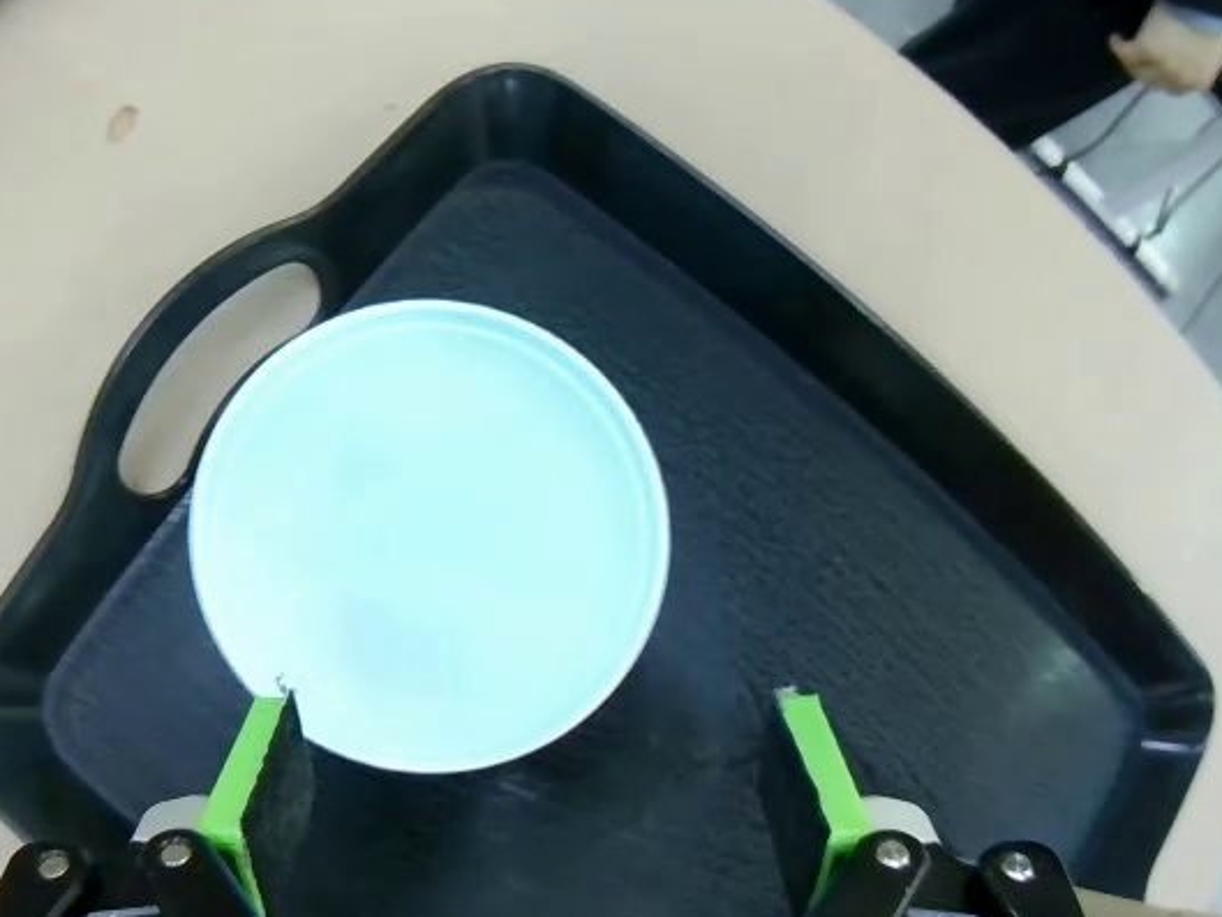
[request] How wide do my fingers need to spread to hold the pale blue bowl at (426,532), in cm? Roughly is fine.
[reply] 11 centimeters
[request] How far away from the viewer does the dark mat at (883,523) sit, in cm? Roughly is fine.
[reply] 27 centimeters
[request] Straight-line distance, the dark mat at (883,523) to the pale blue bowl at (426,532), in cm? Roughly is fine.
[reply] 16 centimeters
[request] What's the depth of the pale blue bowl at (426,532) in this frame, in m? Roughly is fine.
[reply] 0.19 meters
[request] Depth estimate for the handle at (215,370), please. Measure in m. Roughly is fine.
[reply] 0.25 meters
